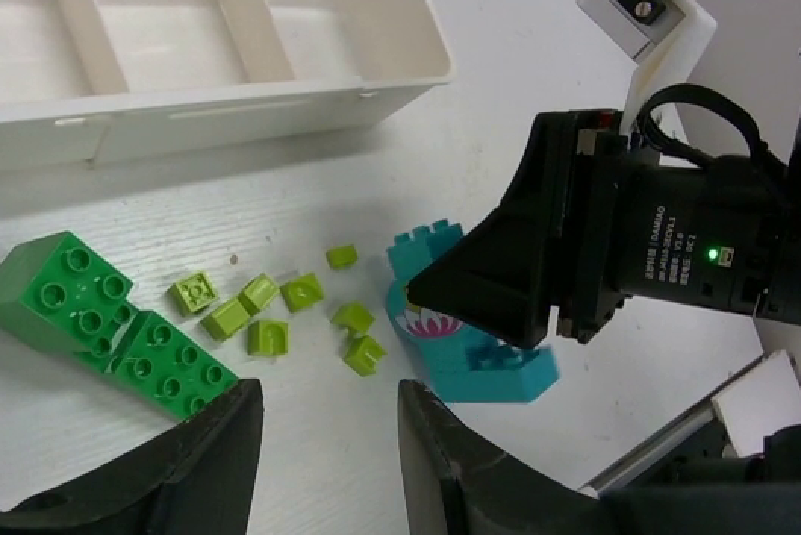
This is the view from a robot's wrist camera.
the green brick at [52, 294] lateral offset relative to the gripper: 10.1 cm left
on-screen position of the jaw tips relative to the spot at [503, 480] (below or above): above
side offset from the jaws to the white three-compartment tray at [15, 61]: 14.7 cm left
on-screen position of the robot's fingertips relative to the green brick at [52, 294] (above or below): below
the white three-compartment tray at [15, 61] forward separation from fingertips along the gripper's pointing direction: 17.5 cm
